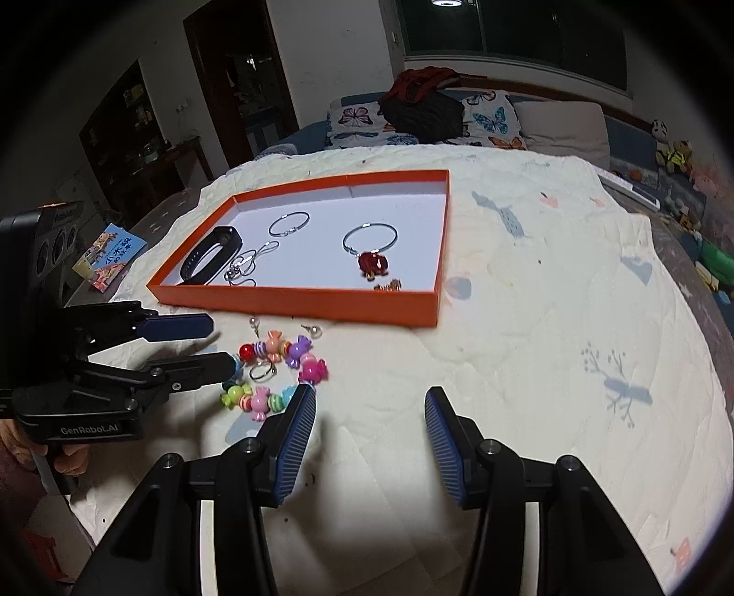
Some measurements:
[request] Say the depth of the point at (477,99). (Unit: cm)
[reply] Close to 124.2 cm.
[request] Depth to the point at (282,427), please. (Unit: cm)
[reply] About 8.7 cm.
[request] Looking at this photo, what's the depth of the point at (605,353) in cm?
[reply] 12.4 cm, roughly.
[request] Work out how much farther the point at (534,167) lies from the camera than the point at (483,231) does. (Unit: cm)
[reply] Something like 9.4 cm.
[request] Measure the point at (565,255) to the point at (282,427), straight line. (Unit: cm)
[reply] About 22.9 cm.
